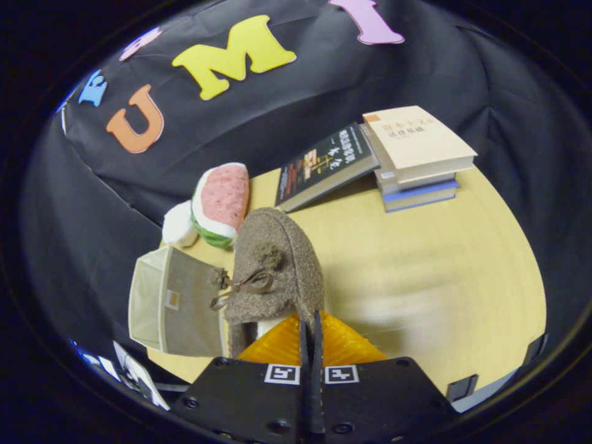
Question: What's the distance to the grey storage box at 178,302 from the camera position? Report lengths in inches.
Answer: The depth is 12.6 inches.

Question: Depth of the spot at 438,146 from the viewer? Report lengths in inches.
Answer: About 11.0 inches from the camera.

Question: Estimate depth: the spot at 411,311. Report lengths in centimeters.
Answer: 24.1 centimeters or so.

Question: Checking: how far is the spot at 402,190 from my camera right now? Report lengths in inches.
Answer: Depth: 13.5 inches.

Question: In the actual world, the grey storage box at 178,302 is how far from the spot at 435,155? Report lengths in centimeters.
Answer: They're about 59.0 centimeters apart.

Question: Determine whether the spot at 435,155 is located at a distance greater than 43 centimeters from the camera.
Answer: nope

